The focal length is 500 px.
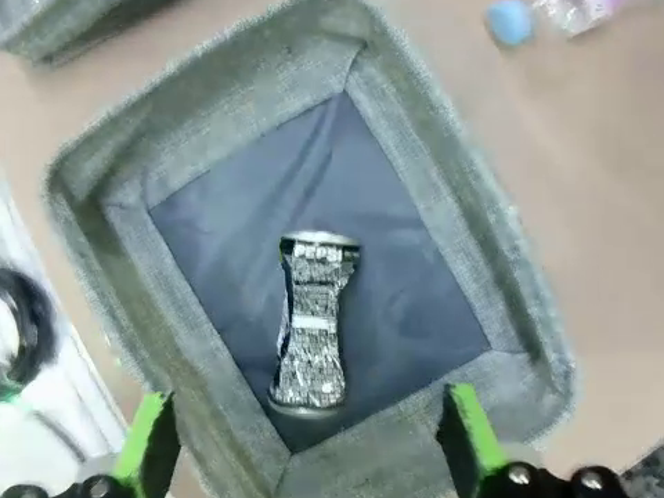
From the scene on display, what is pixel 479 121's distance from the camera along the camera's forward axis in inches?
13.08

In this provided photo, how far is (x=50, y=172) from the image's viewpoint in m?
0.254

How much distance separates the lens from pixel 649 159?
0.331m

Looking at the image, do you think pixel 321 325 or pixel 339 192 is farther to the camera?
pixel 339 192

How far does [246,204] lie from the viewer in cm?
33.4

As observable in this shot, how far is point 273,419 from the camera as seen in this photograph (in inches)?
13.22

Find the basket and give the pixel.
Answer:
(410,109)

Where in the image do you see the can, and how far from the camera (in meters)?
(316, 323), 0.295 meters

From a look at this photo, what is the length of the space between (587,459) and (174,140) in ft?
1.302

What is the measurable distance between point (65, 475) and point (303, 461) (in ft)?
0.978

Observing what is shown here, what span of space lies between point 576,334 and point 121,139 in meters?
0.341

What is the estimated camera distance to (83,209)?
291 mm

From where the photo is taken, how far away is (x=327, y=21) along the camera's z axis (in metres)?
0.283

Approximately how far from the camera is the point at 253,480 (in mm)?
313

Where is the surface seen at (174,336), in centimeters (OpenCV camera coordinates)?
(-10.8, 6.1, 33.0)

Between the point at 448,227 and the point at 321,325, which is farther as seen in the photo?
the point at 448,227

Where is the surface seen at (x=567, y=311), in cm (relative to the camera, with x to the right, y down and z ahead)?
(17.4, 4.5, 33.8)

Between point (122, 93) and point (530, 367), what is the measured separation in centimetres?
35.0

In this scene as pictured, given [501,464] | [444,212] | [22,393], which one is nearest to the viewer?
[501,464]
